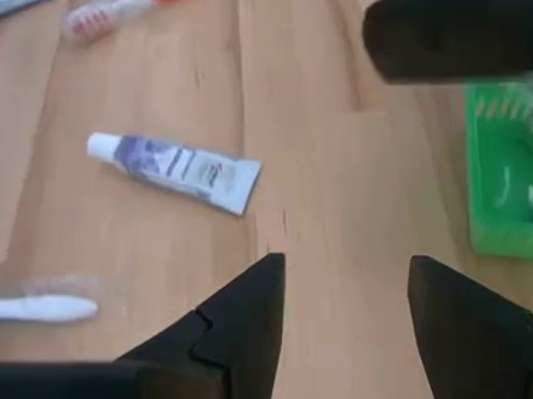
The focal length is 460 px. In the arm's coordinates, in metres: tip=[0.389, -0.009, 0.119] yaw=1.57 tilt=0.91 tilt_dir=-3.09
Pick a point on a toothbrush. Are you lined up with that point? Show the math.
Toothbrush: pixel (96, 17)
Where the gripper would land if lowered vertically: (350, 373)
Error right in the image: about -0.181 m
Error up in the image: about 0.247 m
Image right, in the arm's axes = (cos(yaw), sin(yaw)) = (cos(1.57), sin(1.57)) = (0.001, 1.000)
Image up, in the arm's axes = (-sin(yaw), cos(yaw)) = (-1.000, 0.001)
Move = error right * image right + error up * image up = -0.181 * (0.001, 1.000) + 0.247 * (-1.000, 0.001) = (-0.247, -0.181) m
Goal = tip + move = (0.389, -0.009) + (-0.247, -0.181) = (0.142, -0.190) m
Length of the move = sqrt((-0.247)^2 + (-0.181)^2) = 0.306 m
Lined up (within 0.02 m)? 0.306 >= 0.02, so no
